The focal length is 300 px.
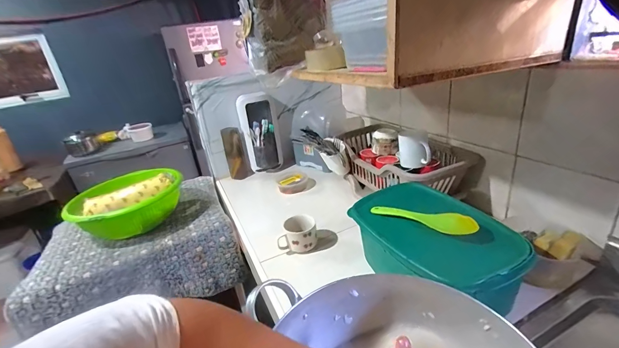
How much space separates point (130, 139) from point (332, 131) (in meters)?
1.907

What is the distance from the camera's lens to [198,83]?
3.833 ft

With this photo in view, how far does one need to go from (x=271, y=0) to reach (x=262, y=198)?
0.659 meters

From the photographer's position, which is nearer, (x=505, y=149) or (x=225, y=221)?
(x=505, y=149)

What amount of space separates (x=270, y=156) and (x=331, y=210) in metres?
0.352

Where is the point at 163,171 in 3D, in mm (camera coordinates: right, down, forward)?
(-519, -7, 1081)

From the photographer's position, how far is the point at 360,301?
48.2cm

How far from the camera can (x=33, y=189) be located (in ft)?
6.129

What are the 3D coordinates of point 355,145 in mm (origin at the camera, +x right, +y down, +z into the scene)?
(175, -111, 1171)

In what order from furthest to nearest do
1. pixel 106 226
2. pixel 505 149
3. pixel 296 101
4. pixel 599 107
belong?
pixel 296 101 > pixel 106 226 > pixel 505 149 > pixel 599 107

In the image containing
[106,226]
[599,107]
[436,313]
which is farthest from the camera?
[106,226]

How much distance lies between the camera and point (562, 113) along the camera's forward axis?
2.202 ft

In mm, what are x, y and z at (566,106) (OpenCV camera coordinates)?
(556, -146, 658)

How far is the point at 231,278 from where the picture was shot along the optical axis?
0.944 meters

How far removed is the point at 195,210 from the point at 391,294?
2.595 ft

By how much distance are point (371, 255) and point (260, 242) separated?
0.615 m

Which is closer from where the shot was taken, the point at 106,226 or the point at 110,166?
the point at 106,226

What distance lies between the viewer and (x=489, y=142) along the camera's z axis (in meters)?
0.801

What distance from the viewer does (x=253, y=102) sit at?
1220 millimetres

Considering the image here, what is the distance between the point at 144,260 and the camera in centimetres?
85.9

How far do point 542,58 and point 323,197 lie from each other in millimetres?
722

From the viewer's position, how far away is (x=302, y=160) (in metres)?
1.322

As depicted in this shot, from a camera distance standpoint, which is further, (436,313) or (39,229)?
(39,229)
